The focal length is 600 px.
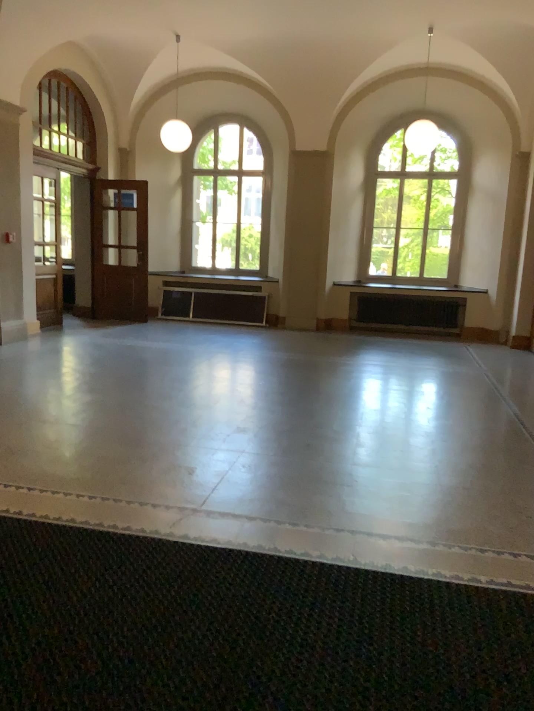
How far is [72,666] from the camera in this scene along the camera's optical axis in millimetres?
2090

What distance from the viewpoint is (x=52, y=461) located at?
4004mm

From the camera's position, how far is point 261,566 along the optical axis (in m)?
2.82

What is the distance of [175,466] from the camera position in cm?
402

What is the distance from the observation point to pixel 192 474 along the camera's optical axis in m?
3.89

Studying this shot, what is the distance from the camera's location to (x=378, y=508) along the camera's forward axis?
3.51m

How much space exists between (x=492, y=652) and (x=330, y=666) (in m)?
0.63

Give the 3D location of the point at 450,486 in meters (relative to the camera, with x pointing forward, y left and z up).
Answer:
(3.88, -1.20, -0.90)

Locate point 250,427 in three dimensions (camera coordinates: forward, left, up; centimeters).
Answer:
(489, 13, -66)

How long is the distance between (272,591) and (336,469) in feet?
5.17

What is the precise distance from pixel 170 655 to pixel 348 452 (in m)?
2.47

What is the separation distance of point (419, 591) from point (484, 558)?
51cm

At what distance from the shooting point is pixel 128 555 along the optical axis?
2.86 m

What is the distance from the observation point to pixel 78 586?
2.58 metres

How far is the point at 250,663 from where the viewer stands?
2.14 m

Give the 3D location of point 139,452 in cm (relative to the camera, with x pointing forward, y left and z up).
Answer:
(423, 90, -75)
